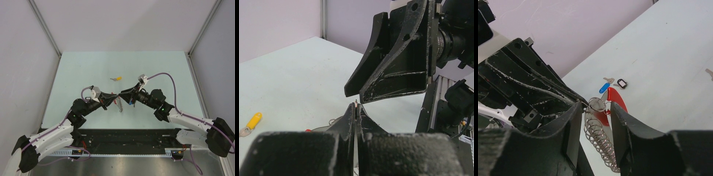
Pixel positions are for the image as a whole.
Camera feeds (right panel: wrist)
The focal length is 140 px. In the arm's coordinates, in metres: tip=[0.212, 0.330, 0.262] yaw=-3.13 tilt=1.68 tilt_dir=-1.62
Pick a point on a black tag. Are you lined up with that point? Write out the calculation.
Black tag: at (621, 84)
Where the gripper would land, going straight down: (606, 116)
Gap right in the image ≈ -0.026 m, after correcting for the viewing angle (in raw pixels, the point is right of the landing spot)
Gap up in the image ≈ 0.264 m
Image right, in the arm's axes = (cos(yaw), sin(yaw)) = (cos(-3.13), sin(-3.13)) = (-1.000, -0.012)
Image up, in the arm's axes = (-sin(yaw), cos(yaw)) = (0.012, -1.000)
Move = gap right * image right + gap up * image up = -0.026 * (-1.000, -0.012) + 0.264 * (0.012, -1.000) = (0.029, -0.264) m
New position = tip + move = (0.212, 0.330) + (0.029, -0.264) = (0.241, 0.066) m
Distance to move = sqrt(0.029^2 + (-0.264)^2) = 0.266 m
Lined up (within 0.02 m)? 0.266 >= 0.02, so no
